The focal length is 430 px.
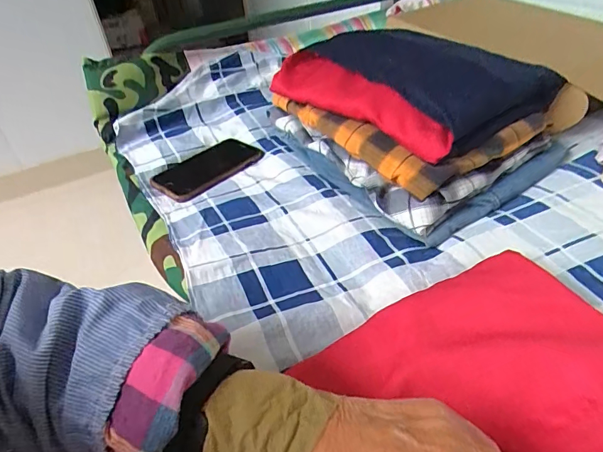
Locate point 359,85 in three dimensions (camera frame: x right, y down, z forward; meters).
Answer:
(0.078, -0.188, 0.579)

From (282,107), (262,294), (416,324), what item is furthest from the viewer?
(282,107)

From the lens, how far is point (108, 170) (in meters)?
1.678

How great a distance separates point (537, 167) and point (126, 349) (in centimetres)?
55.1

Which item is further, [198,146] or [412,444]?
[198,146]

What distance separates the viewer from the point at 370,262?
0.463 metres

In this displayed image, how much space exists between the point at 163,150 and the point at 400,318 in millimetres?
514

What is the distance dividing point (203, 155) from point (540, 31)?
0.931m

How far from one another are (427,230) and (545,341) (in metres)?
0.187

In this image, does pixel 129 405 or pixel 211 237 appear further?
pixel 211 237

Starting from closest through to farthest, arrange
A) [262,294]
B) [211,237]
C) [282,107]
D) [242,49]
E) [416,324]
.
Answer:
[416,324], [262,294], [211,237], [282,107], [242,49]

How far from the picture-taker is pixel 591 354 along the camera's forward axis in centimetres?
29.8

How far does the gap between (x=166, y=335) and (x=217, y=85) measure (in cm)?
68.5

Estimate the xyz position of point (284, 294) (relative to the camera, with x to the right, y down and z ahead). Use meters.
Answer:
(-0.017, 0.069, 0.437)

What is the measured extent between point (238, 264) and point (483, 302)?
0.795ft

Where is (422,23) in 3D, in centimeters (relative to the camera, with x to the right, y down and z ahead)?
(27.6, -46.3, 98.9)

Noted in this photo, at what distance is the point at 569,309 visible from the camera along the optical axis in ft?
1.122

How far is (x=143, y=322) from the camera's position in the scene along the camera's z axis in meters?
0.250

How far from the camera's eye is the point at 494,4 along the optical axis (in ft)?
3.280

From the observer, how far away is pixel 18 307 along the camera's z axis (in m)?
0.257

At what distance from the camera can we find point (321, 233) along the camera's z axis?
51.2cm

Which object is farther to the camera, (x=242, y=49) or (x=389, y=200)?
(x=242, y=49)

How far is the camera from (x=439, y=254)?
46.8cm
